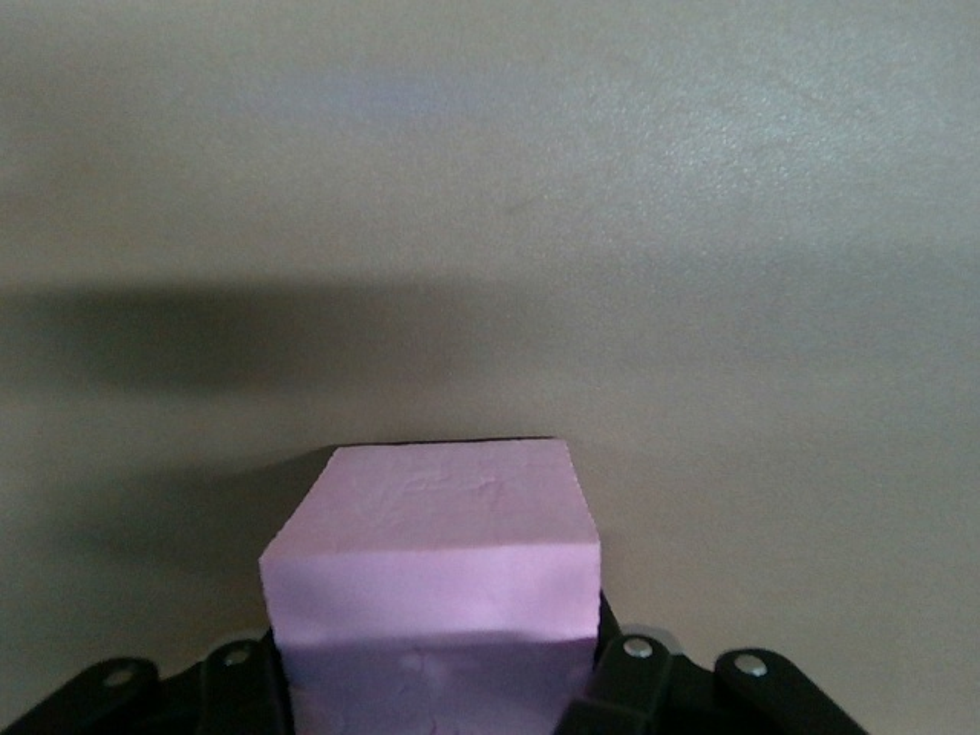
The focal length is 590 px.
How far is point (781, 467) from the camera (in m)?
0.17
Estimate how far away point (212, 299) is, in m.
0.16
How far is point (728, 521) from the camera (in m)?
0.18
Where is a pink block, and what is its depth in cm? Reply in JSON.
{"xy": [431, 578], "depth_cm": 10.8}
